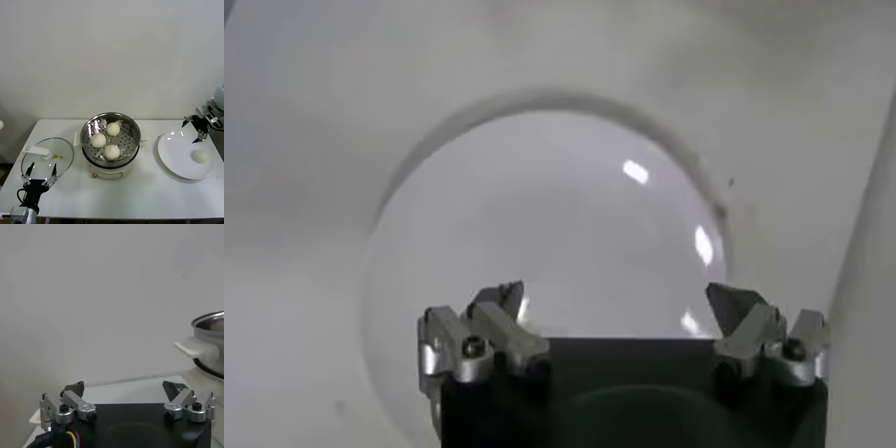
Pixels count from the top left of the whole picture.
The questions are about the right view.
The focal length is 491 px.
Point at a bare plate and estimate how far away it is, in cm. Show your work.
Location: (546, 216)
Opposite edges: (369, 281), (706, 205)
Span in pixels = √((706 - 369)² + (281 - 205)²) = 345 px
True span ≈ 28.9 cm
Depth = focal length · true span / span in pixels = 491 · 28.9 / 345 = 41.1 cm
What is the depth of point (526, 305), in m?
0.423
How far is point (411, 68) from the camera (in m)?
0.405
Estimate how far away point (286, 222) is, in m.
0.381
